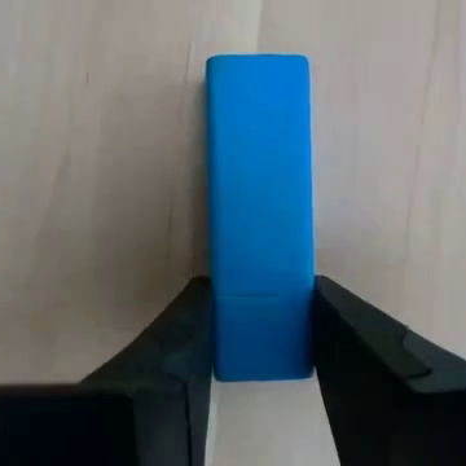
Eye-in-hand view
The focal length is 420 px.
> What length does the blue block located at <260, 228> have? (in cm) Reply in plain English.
The span of the blue block located at <260, 228> along its longest direction is 7.0 cm.
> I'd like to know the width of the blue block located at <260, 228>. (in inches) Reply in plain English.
The real-world width of the blue block located at <260, 228> is close to 0.9 in.
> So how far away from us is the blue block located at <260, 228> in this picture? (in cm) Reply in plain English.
The estimated depth of the blue block located at <260, 228> from the camera is 9.2 cm.
